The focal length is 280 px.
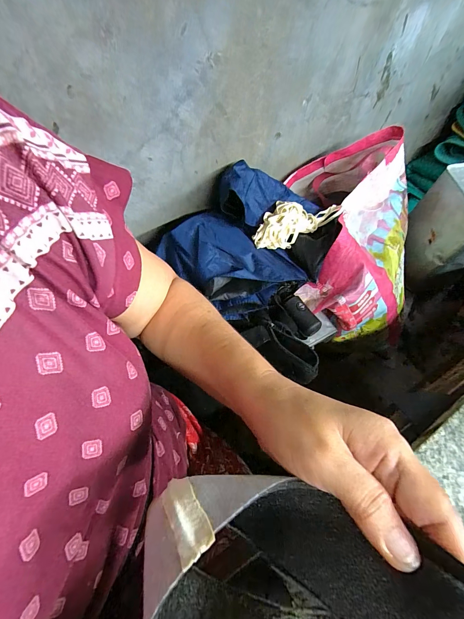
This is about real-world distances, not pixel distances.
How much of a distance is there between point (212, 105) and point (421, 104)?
20.91 inches

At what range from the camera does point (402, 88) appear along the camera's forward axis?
0.534 metres

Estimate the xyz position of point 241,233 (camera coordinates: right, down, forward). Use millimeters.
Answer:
(16, -127, 462)

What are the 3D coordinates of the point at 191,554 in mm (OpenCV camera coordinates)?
(-19, 113, 129)

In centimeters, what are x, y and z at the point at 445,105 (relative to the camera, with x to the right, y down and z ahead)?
(51.0, -48.8, 65.1)

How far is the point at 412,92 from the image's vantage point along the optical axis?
0.563 metres

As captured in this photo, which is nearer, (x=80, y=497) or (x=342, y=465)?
(x=342, y=465)

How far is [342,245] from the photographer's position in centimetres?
41.4

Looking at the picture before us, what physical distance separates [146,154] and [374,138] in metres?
0.406

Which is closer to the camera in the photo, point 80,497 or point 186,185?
point 80,497

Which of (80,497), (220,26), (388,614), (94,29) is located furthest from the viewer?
(220,26)

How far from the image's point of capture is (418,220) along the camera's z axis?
1.931 ft

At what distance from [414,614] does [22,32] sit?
0.483 metres

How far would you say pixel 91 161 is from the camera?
207mm

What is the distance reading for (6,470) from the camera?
6.13 inches

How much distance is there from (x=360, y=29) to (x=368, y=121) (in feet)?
0.596

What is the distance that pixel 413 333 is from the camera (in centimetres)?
111.8

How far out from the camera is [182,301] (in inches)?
11.63

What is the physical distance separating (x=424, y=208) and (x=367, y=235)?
209mm

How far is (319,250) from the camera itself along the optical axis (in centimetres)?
45.4

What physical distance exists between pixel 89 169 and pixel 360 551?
28.2cm

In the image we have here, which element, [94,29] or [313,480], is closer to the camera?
[313,480]

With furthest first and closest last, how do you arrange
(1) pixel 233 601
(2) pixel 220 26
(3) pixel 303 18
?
1. (3) pixel 303 18
2. (2) pixel 220 26
3. (1) pixel 233 601
